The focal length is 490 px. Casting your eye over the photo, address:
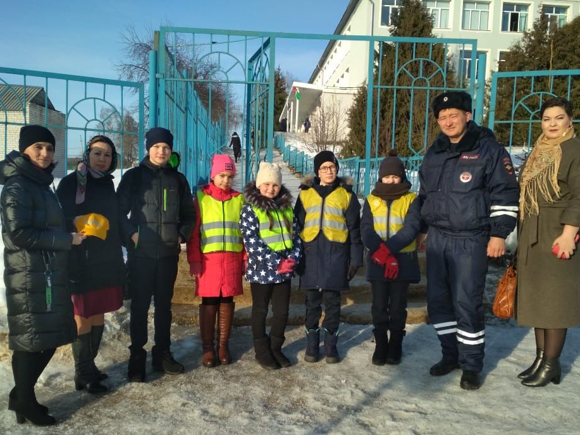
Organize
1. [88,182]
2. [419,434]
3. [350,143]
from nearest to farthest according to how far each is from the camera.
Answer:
1. [419,434]
2. [88,182]
3. [350,143]

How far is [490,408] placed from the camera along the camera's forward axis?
2.87m

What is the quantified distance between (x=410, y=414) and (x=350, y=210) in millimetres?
1467

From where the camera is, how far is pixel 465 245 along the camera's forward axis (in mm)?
3178

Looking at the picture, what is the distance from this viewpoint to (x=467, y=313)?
320 centimetres

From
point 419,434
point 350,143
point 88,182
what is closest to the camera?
point 419,434

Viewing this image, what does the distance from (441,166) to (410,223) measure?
45 cm

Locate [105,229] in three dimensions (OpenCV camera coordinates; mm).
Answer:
(-1117, 75, 2925)

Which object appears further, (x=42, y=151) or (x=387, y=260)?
(x=387, y=260)

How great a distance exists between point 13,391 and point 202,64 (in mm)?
4740

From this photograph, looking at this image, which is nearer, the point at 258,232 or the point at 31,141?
the point at 31,141

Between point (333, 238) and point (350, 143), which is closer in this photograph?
point (333, 238)

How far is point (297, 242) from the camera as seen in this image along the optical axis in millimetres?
3580

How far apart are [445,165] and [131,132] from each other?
333 centimetres

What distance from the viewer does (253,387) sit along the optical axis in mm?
3112

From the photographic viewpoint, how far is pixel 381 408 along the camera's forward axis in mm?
2851

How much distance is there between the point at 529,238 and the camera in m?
3.22

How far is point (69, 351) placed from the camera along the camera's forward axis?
3536mm

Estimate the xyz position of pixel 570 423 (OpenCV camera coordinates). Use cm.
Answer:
(155, 113, 268)

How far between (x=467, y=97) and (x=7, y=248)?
2886 millimetres

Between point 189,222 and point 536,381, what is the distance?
2.53 m

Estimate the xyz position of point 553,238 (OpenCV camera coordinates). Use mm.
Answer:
(1686, 133, 3147)

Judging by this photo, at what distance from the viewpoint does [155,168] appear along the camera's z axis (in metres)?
3.26
